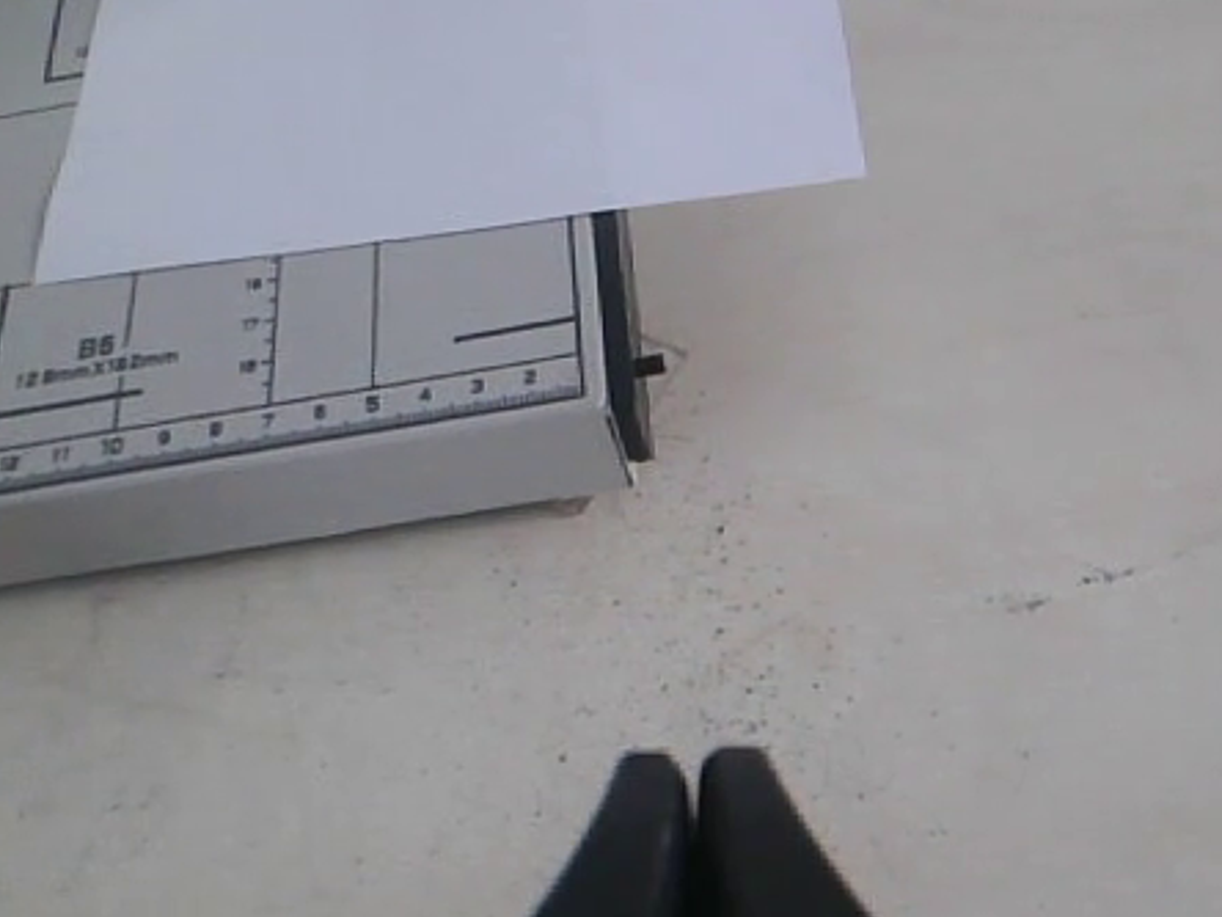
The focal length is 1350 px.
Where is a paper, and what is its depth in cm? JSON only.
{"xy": [436, 59], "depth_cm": 29.2}
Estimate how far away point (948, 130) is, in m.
0.31
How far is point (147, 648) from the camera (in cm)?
27.3
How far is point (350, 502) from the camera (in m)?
0.26
